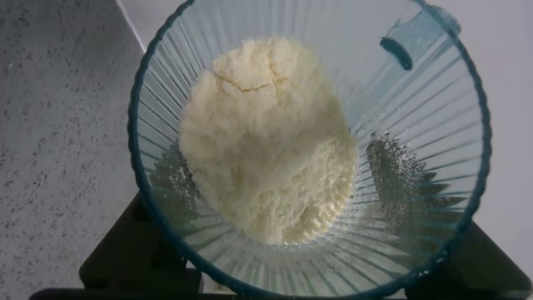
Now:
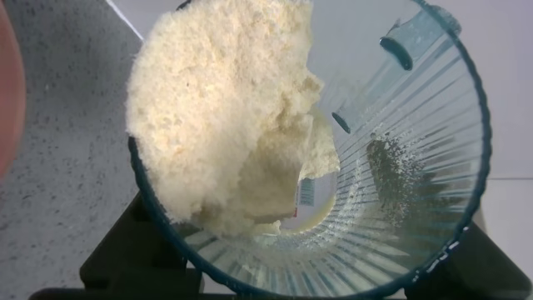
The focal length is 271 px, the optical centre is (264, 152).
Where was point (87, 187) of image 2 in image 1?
[19, 188]
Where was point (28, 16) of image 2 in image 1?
out of view
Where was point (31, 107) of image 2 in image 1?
out of view
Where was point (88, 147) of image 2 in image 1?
[38, 143]
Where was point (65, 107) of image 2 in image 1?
[25, 94]
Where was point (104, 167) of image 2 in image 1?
[50, 168]
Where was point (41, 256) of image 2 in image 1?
out of view
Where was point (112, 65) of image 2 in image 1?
[100, 65]
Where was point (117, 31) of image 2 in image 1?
[119, 34]
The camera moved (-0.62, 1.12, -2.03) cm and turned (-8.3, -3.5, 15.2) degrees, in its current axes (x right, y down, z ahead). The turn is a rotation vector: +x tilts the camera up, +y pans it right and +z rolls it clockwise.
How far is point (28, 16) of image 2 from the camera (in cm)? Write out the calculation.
Match in image 1: out of view, so can't triangulate
Estimated depth ≈ 18.6 cm
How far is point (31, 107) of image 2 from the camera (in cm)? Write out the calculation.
Match in image 1: out of view, so can't triangulate
Estimated depth ≈ 18.6 cm
